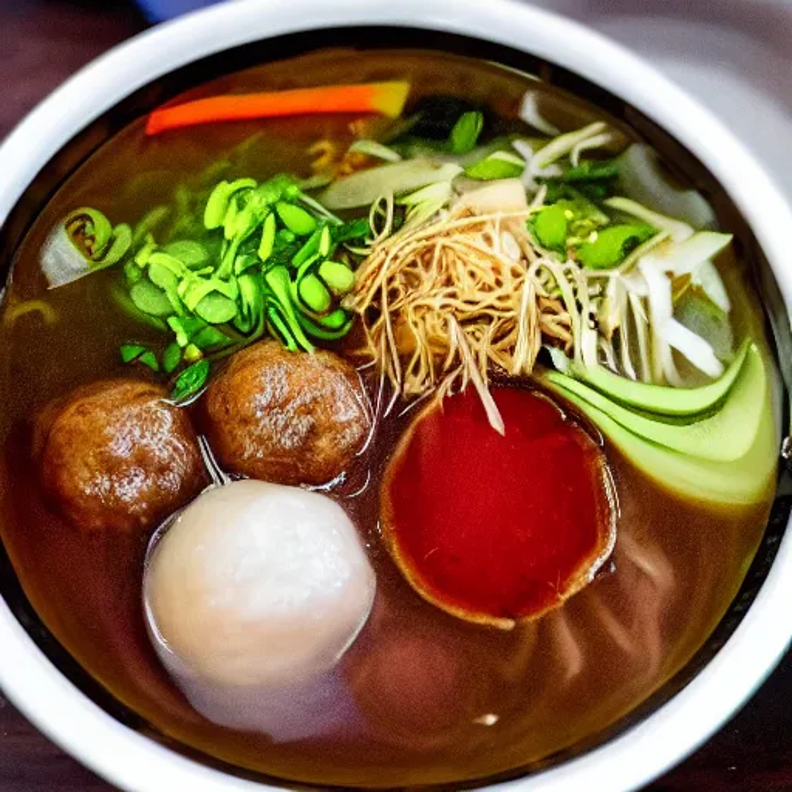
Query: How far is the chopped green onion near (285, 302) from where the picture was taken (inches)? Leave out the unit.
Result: 12.5
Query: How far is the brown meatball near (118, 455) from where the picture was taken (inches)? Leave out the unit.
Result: 11.8
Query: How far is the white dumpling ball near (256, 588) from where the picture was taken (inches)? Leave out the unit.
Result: 11.8
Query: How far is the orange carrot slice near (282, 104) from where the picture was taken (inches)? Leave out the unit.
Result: 12.6
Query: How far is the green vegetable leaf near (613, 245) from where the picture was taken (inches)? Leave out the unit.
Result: 12.8
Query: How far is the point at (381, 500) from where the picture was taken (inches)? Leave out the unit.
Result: 12.6
